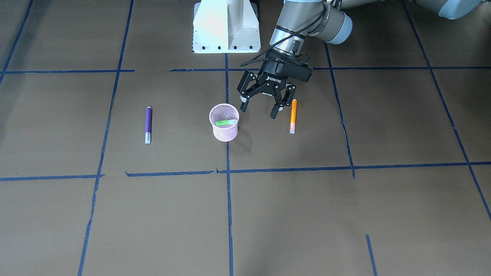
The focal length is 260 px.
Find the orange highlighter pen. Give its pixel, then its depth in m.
(294, 104), 0.938 m
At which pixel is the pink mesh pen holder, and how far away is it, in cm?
(223, 117), 89.6 cm
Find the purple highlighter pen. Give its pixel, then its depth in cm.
(149, 110), 90.2 cm
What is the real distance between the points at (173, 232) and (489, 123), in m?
1.151
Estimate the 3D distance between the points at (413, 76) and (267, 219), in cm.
79.3
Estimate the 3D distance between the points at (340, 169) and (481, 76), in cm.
73.0
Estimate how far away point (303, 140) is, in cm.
88.9
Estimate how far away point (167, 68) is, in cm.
98.4
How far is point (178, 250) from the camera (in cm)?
73.3
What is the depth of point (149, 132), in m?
0.873
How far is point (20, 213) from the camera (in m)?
0.754
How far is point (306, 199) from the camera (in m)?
0.809
